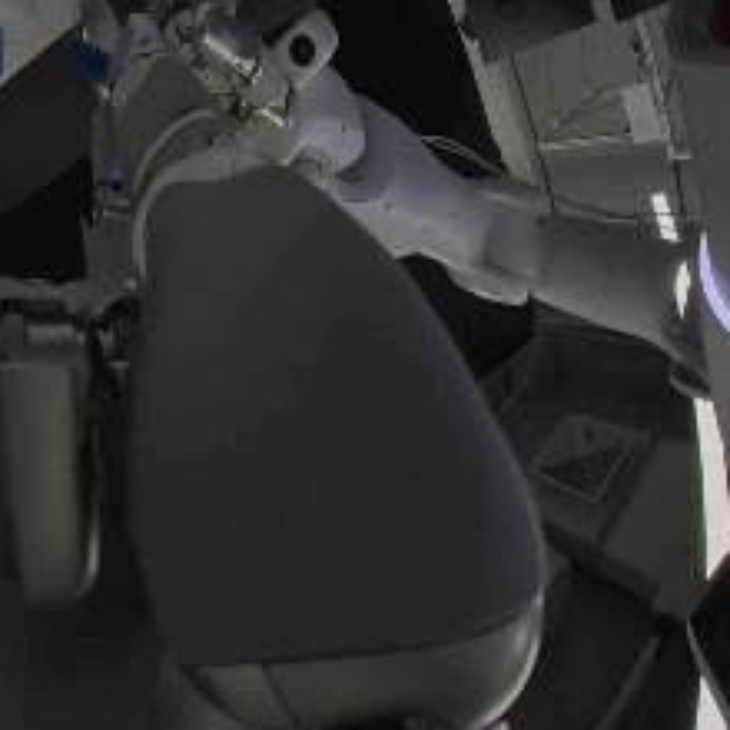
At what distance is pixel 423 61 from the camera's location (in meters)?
1.292

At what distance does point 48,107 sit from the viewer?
289 millimetres

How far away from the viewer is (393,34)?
121.2cm

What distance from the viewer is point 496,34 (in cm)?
163.8

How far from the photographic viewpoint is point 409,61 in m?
1.257

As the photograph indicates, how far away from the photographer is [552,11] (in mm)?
1384
